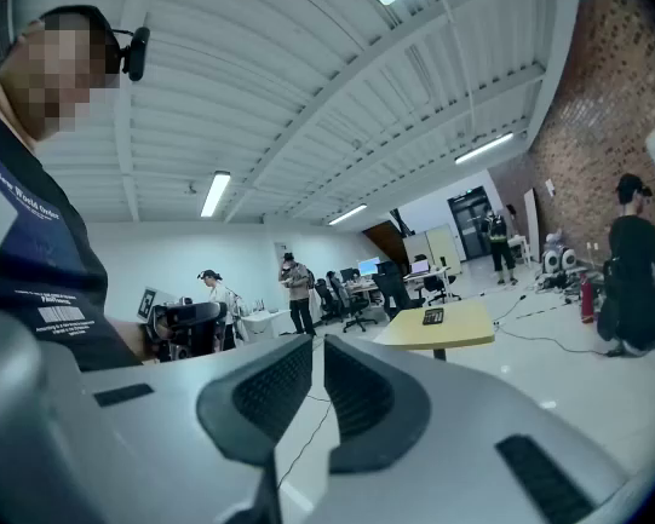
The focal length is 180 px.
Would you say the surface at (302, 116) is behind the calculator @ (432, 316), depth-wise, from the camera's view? yes
